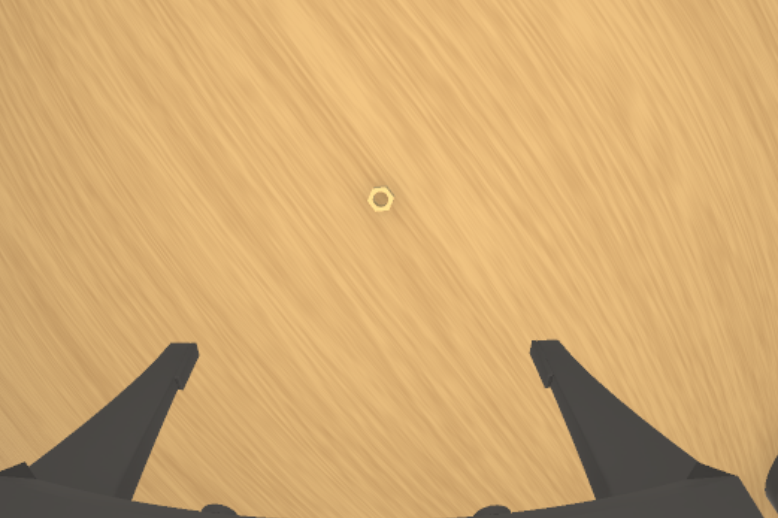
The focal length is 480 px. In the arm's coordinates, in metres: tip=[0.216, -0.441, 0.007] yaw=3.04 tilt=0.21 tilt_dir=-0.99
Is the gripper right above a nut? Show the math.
Nut: pixel (381, 206)
Going straight down, the gripper lands at: (394, 250)
Error right in the picture ≈ -0.005 m
Error up in the picture ≈ 0.020 m
Picture right, in the arm's axes = (cos(yaw), sin(yaw)) = (cos(3.04), sin(3.04)) = (-0.995, 0.101)
Picture up, in the arm's axes = (-sin(yaw), cos(yaw)) = (-0.101, -0.995)
Move = error right × picture right + error up × picture up = -0.005 × (-0.995, 0.101) + 0.020 × (-0.101, -0.995) = (0.003, -0.020) m
Target = tip + move = (0.216, -0.441) + (0.003, -0.020) = (0.219, -0.461) m
Distance to move = √(0.003² + (-0.020)²) = 0.02022 m
Lined up (within 0.02 m)? 0.02022 ≥ 0.02, so no
